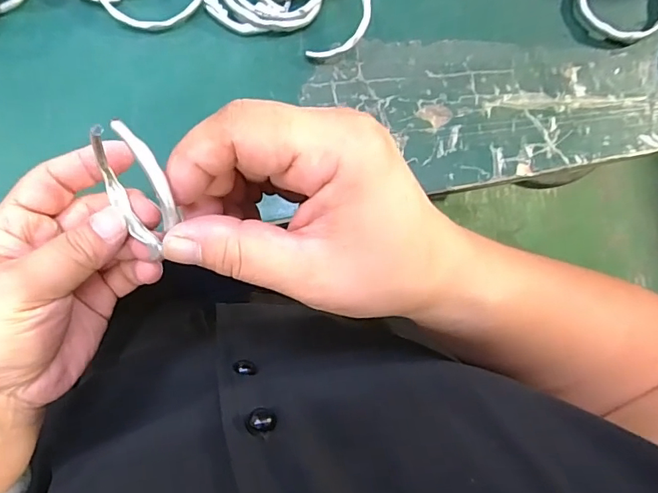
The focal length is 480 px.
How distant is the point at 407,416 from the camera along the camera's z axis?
7.42 inches

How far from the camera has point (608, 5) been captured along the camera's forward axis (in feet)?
1.20

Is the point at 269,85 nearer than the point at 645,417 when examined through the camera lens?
No

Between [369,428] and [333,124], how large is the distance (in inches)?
4.39

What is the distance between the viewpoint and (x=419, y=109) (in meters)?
0.32

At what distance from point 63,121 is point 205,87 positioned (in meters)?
0.09

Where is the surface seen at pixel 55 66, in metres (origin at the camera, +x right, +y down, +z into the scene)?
(-0.164, -0.107, 0.275)

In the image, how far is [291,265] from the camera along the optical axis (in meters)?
0.16

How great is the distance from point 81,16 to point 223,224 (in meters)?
0.21

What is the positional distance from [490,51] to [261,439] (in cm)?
28.9

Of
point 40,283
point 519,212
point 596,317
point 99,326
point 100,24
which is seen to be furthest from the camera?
point 519,212

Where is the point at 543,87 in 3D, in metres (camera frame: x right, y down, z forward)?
(0.136, -0.102, 0.347)

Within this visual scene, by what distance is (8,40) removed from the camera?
27.1 centimetres

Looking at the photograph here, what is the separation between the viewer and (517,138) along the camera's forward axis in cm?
33.7

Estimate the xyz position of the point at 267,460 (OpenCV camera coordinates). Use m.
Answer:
(-0.023, 0.078, 0.167)

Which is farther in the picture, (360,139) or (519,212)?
(519,212)

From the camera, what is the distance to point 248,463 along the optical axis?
6.51 inches

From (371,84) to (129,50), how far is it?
15.2cm

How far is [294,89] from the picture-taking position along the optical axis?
0.31 metres

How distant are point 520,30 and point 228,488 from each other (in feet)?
1.09

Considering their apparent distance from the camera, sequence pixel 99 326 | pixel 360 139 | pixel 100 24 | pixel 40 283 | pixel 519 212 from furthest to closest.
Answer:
pixel 519 212 > pixel 100 24 > pixel 99 326 > pixel 40 283 > pixel 360 139

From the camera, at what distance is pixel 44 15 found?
0.28 m

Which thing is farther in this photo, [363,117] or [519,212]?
[519,212]
